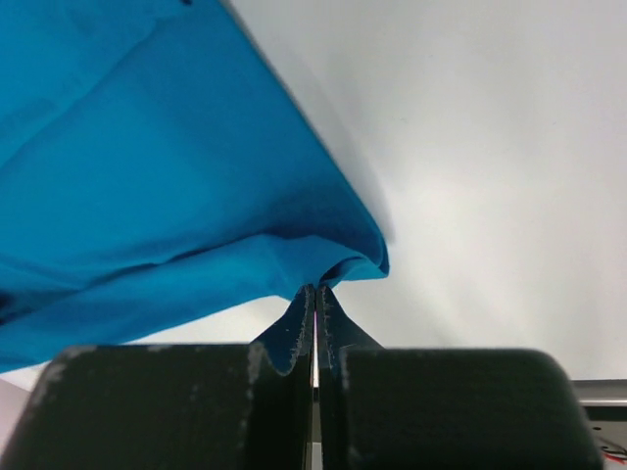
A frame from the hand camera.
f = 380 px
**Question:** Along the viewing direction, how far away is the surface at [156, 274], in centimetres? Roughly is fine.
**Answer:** The depth is 25 centimetres.

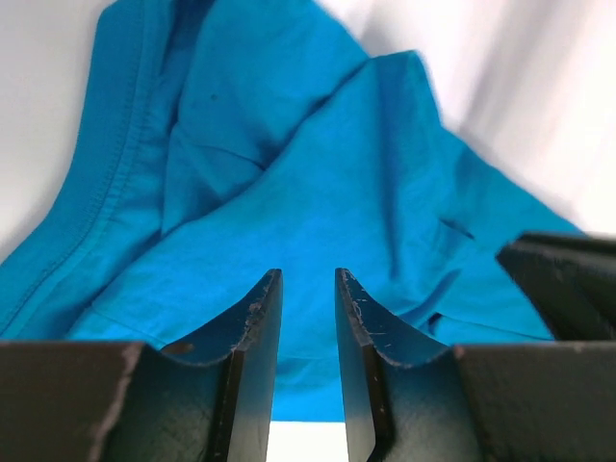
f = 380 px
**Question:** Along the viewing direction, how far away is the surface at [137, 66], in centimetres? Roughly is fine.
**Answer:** The depth is 14 centimetres.

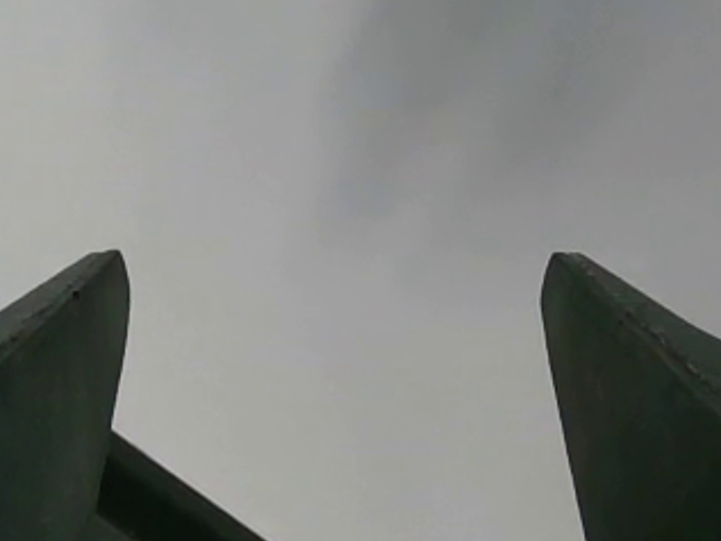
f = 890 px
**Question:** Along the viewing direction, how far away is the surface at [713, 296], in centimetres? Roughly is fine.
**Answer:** The depth is 25 centimetres.

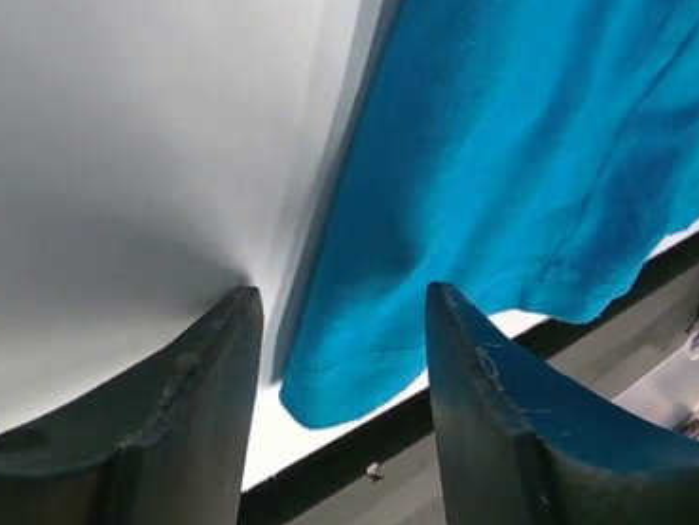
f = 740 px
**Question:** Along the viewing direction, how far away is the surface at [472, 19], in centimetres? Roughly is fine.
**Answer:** The depth is 12 centimetres.

